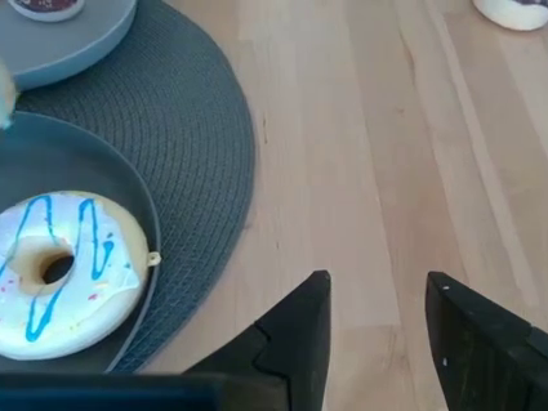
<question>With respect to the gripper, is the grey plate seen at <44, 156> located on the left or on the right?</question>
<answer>I'm going with left.</answer>
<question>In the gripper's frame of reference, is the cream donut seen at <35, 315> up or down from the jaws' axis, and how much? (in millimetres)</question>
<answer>Shift 39 mm down.</answer>
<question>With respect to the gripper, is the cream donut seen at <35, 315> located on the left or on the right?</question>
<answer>I'm going with left.</answer>
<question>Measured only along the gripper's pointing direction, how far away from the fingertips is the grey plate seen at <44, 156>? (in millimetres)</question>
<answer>Approx. 151 mm.</answer>
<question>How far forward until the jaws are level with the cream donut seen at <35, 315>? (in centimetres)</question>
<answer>About 5.6 cm, forward only.</answer>
